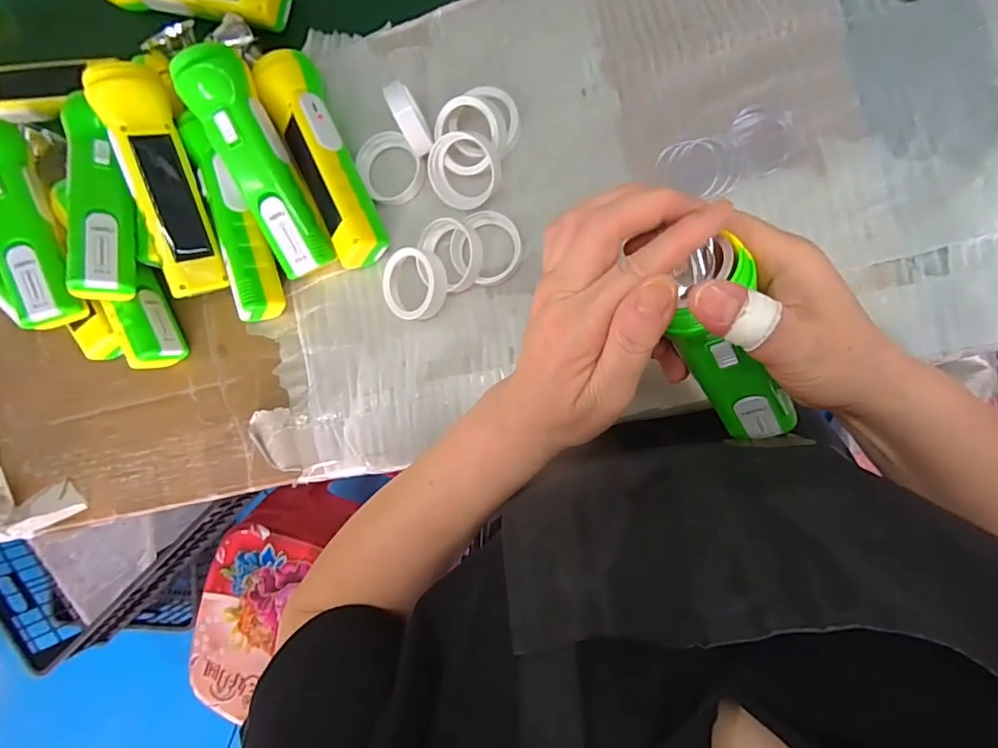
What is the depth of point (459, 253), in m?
0.378
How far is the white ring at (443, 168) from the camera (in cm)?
36.8
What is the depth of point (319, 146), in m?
0.372
